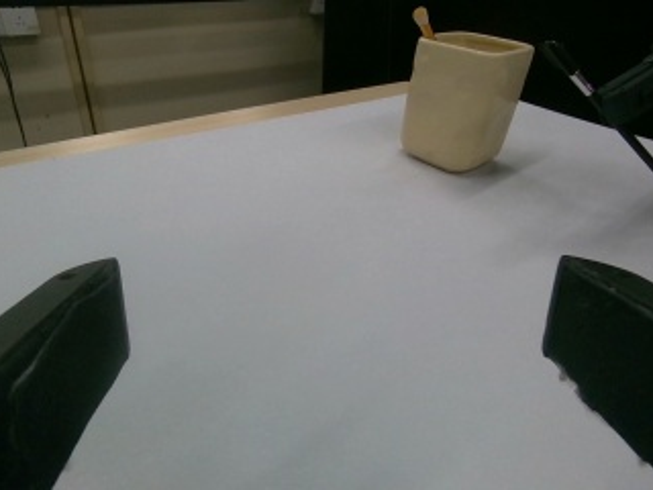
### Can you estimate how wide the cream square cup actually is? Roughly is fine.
95 mm

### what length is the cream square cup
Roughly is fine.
137 mm

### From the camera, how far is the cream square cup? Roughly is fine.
366 mm

